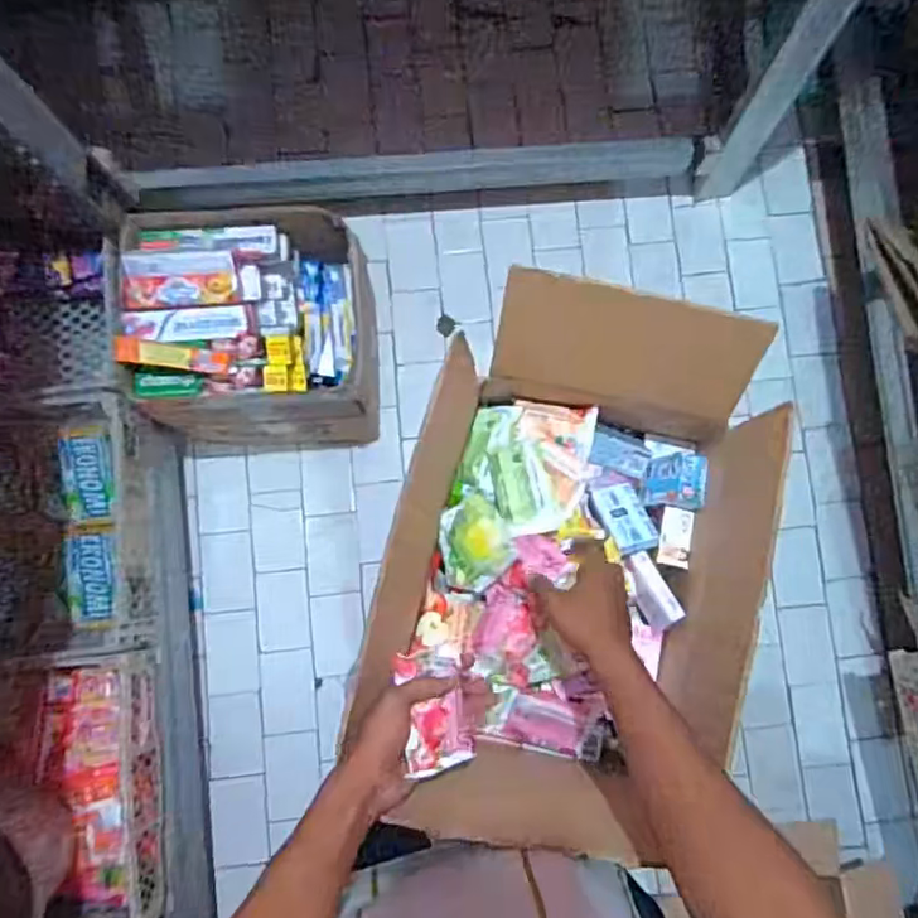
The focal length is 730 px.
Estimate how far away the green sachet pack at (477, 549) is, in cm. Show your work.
Endpoints: (477, 492), (477, 595)
Real size ≈ 10.9 cm
Size in pixels = 595 − 492 = 103 px
Distance = focal length × real size ÷ size in pixels = 730 × 10.9 ÷ 103 = 77.3 cm
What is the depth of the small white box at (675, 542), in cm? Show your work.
Endpoints: (679, 508), (670, 568)
Real size ≈ 6.6 cm
Size in pixels = √((679 − 670)² + (568 − 508)²) = 61 px
Distance = focal length × real size ÷ size in pixels = 730 × 6.6 ÷ 61 = 79.0 cm
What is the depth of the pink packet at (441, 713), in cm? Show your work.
Endpoints: (421, 652), (438, 777)
Real size ≈ 10.5 cm
Size in pixels = √((438 − 421)² + (777 − 652)²) = 126 px
Distance = focal length × real size ÷ size in pixels = 730 × 10.5 ÷ 126 = 60.8 cm
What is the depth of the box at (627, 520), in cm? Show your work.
Endpoints: (603, 484), (643, 552)
Real size ≈ 8.7 cm
Size in pixels = √((643 − 603)² + (552 − 484)²) = 79 px
Distance = focal length × real size ÷ size in pixels = 730 × 8.7 ÷ 79 = 80.4 cm
